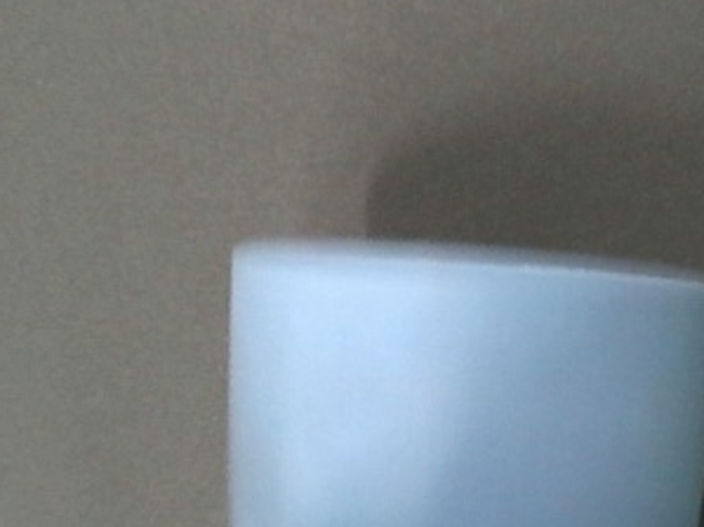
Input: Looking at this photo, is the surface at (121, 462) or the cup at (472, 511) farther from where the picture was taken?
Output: The surface at (121, 462).
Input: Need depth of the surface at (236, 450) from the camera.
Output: 13.4 cm.
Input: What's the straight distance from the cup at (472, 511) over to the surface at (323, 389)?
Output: 2.4 cm.
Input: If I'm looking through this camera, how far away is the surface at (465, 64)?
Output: 17.6 cm.
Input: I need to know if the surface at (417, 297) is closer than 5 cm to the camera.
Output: No.
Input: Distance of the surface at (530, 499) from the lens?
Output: 11.2 cm.
